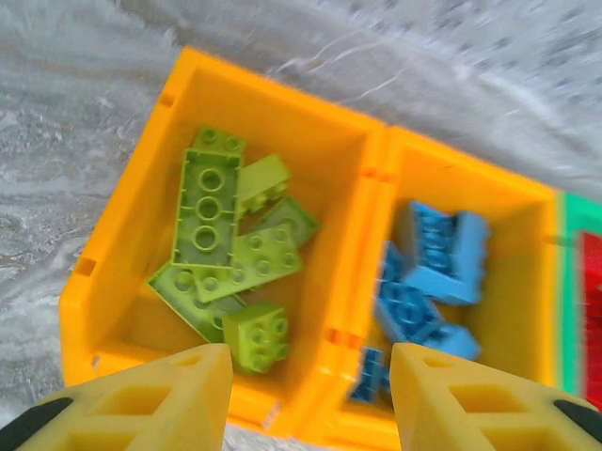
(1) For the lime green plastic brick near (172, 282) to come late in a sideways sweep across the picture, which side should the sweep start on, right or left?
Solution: Right
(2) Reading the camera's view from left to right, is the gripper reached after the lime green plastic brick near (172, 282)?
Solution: Yes
